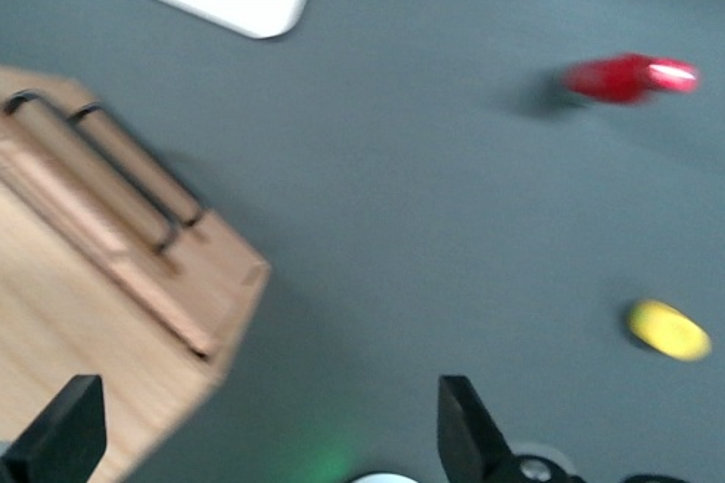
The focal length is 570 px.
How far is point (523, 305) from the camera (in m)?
0.710
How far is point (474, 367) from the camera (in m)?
0.726
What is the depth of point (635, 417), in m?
0.720
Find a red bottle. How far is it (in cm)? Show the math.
Position in the image: (626, 79)
Endpoints: (629, 53), (629, 104)
Size in the image = 104 - 53 = 51 px
True size ~ 4.9 cm
Depth = focal length * true size / size in the image = 570 * 4.9 / 51 = 54.8 cm
